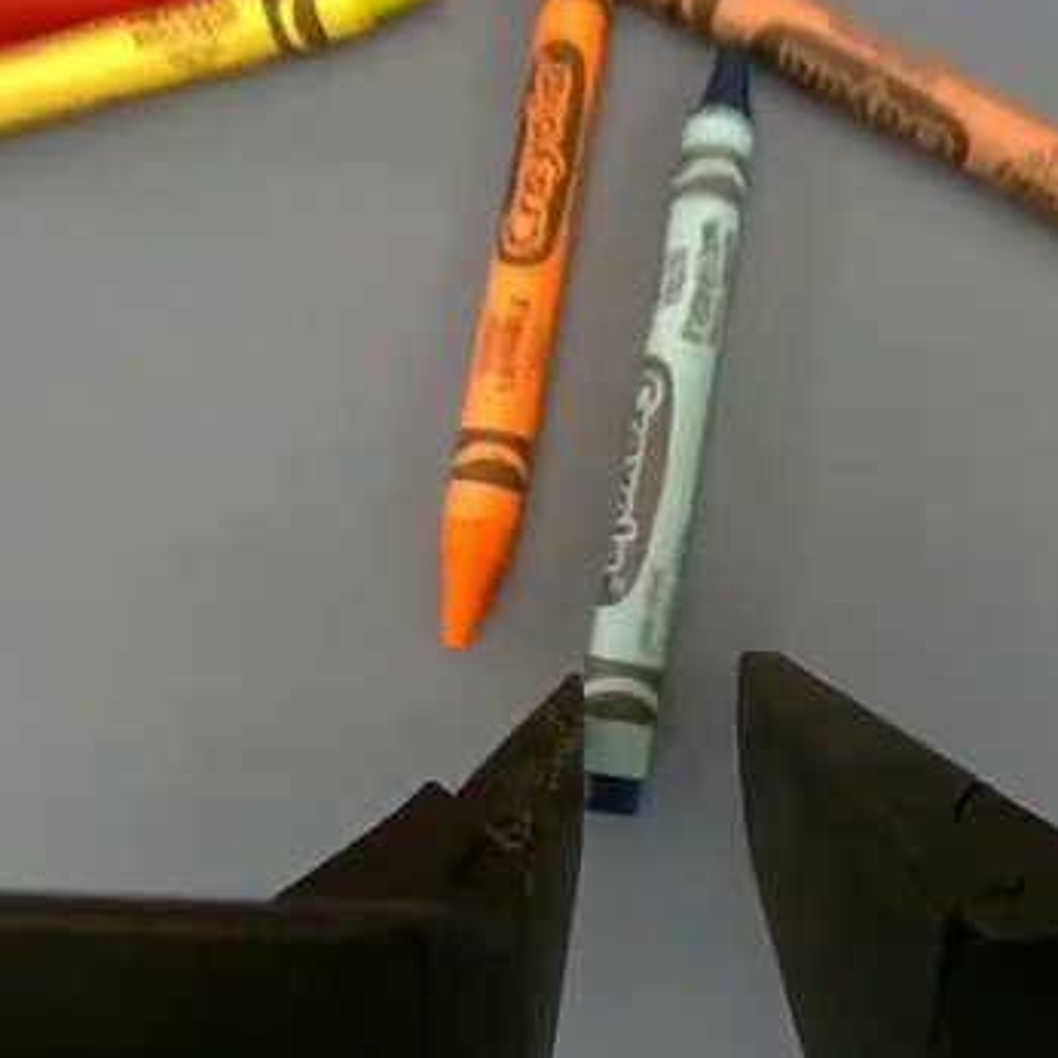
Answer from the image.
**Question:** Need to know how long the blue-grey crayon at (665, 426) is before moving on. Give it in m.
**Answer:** Approximately 0.09 m.

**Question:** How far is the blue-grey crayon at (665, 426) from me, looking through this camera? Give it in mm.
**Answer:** Approximately 113 mm.

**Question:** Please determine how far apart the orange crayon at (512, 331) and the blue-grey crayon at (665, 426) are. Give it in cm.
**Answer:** Approximately 2 cm.

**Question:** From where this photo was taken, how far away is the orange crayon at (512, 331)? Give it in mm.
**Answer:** Approximately 116 mm.

